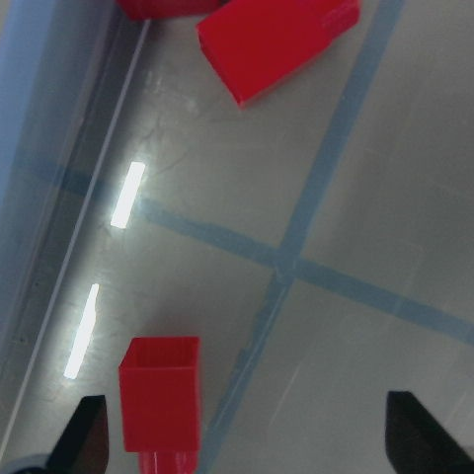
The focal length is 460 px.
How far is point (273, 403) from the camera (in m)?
0.217
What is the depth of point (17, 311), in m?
0.212
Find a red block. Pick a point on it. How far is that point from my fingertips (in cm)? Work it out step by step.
Where the fingertips would meet: pixel (243, 403), depth ≈ 16.0 cm
Red block: pixel (160, 390), depth ≈ 17.6 cm
Forward = object depth - fingertip depth = 17.6 - 16.0 = 1.6 cm
Right of the fingertips ≈ -3.1 cm
Down from the fingertips ≈ 0.1 cm
Total distance = sqrt(forward^2 + right^2 + down^2) = sqrt(1.6^2 + (-3.1)^2 + 0.1^2) = 3.5 cm
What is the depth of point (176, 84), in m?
0.194
